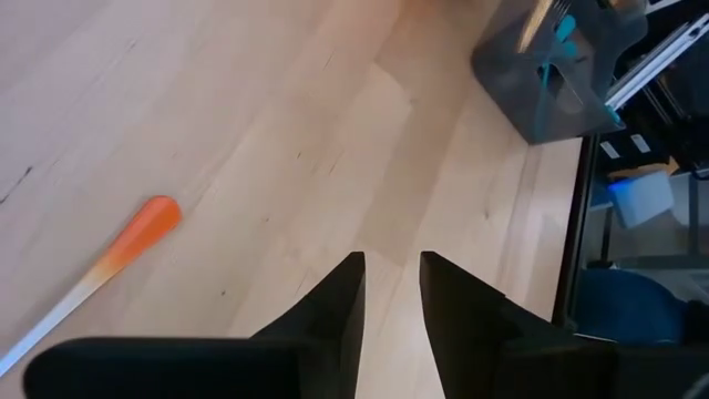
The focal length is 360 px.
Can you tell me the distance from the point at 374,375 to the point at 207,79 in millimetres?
210

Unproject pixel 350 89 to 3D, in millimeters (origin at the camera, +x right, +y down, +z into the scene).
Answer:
(-5, -83, 260)

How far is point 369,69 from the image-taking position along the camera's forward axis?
0.895ft

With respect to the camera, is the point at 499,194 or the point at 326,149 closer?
the point at 326,149

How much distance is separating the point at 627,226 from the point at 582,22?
0.506 m

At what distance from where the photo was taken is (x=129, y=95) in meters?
0.183

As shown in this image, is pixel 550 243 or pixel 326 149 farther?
pixel 550 243

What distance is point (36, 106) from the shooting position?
0.162 m

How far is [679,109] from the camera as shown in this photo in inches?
22.98

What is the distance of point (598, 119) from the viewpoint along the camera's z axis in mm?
308

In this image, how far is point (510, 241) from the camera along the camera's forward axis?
1.089 feet

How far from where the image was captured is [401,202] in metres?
0.269

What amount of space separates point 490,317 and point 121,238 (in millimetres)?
173

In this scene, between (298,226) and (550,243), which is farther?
(550,243)

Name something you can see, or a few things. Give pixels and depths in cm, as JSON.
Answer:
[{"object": "orange-handled fork", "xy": [105, 266], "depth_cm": 16.5}]

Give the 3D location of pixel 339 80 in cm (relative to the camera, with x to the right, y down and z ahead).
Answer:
(-1.3, -8.8, 25.6)

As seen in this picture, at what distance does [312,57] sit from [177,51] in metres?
0.086

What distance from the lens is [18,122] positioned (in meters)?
0.158
